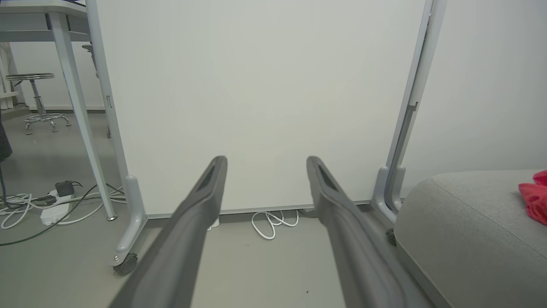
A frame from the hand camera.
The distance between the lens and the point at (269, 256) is 27.7 in.
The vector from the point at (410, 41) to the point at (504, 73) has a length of 17.4 in.
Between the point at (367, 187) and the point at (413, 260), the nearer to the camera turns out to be the point at (413, 260).
